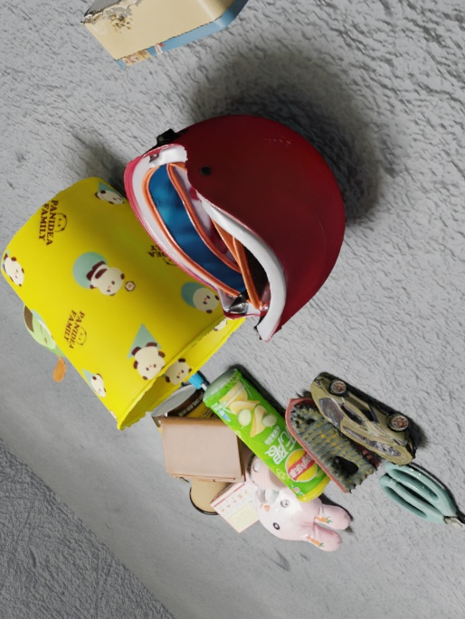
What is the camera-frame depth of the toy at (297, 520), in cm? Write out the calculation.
Edge pixels: (255, 499), (349, 528)
Real span across the view ≈ 16.1 cm
Span in the image = sqrt((349 - 255)^2 + (528 - 499)^2) = 98 px
Focal length ≈ 830 px
Depth = focal length * real span / span in the image = 830 * 16.1 / 98 = 136.4 cm
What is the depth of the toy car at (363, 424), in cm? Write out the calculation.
Edge pixels: (309, 388), (416, 450)
Real span across the view ≈ 15.3 cm
Span in the image = sqrt((416 - 309)^2 + (450 - 388)^2) = 124 px
Depth = focal length * real span / span in the image = 830 * 15.3 / 124 = 102.4 cm
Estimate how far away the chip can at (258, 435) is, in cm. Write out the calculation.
Edge pixels: (215, 379), (323, 489)
Real span across the view ≈ 22.8 cm
Span in the image = sqrt((323 - 215)^2 + (489 - 379)^2) = 154 px
Depth = focal length * real span / span in the image = 830 * 22.8 / 154 = 122.9 cm
